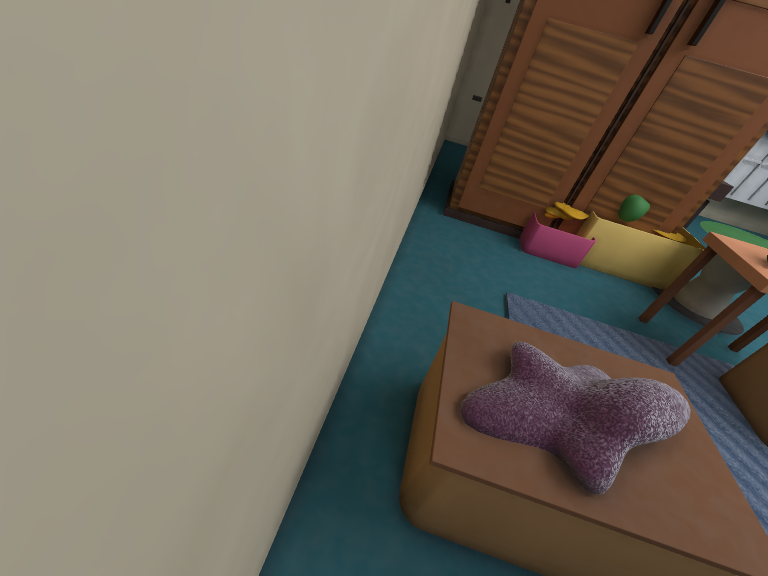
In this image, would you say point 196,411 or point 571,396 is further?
point 571,396

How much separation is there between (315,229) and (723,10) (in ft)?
6.362

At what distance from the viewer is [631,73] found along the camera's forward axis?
1.427m

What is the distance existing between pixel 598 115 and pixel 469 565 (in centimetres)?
180.7

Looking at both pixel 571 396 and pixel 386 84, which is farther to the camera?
pixel 571 396

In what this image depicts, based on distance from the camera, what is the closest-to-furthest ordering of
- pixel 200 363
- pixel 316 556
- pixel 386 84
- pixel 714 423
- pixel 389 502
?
pixel 200 363 → pixel 386 84 → pixel 316 556 → pixel 389 502 → pixel 714 423

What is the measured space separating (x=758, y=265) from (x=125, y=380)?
1.693 m

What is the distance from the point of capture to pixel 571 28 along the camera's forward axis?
1.386 metres

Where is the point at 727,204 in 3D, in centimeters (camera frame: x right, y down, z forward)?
(328.3, -79.8, 318.0)

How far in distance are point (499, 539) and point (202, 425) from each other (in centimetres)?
69.7

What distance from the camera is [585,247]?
1.747 meters

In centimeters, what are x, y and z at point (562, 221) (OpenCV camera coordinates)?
(99.3, -37.0, 185.1)

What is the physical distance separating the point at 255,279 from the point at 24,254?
5.00 inches

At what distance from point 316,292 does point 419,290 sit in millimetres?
1041

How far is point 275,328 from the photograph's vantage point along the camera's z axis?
272mm

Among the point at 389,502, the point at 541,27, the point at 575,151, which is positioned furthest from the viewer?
the point at 575,151

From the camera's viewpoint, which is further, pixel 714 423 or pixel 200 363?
pixel 714 423

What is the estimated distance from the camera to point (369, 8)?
0.247 meters

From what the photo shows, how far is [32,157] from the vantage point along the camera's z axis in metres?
0.076

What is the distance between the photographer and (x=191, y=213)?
5.22 inches

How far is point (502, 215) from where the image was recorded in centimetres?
191.1

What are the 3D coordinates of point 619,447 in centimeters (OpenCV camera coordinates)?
(38.4, 26.0, 54.3)

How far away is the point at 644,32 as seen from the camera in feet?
4.417
